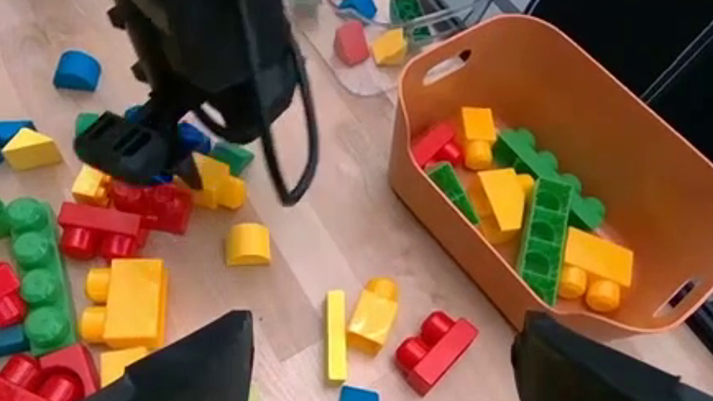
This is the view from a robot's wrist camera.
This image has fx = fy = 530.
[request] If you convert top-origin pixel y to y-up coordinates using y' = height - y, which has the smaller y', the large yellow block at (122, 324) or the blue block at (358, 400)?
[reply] The blue block
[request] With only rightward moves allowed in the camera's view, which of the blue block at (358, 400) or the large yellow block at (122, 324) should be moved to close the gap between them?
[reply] The large yellow block
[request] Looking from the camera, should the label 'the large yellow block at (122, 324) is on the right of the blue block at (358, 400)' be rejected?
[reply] Yes
